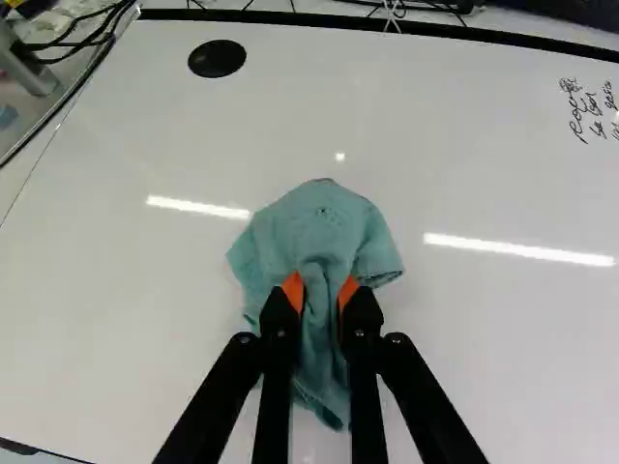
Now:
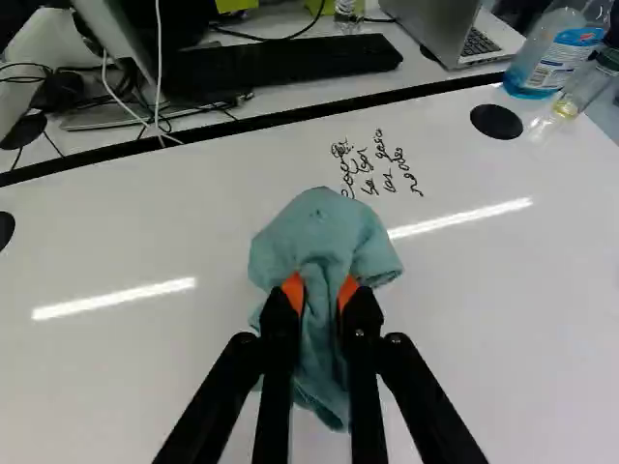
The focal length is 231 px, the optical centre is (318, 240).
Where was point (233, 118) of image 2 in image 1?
[463, 24]
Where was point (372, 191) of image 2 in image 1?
[600, 134]
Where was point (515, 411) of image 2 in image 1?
out of view
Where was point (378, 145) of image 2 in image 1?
[607, 96]
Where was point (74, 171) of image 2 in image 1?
[307, 27]
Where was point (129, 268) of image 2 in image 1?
[360, 120]
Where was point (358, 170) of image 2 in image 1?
[587, 110]
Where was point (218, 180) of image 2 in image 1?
[445, 73]
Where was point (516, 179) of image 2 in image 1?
out of view
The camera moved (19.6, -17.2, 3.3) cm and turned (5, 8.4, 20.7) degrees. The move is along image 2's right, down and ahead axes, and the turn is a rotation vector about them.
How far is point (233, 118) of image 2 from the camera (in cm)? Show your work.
Same point in image 1: (463, 24)
Lens distortion: too large to triangulate
Depth ≈ 39.9 cm
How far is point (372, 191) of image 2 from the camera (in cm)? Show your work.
Same point in image 1: (600, 134)
Lens distortion: too large to triangulate
Depth ≈ 34.2 cm
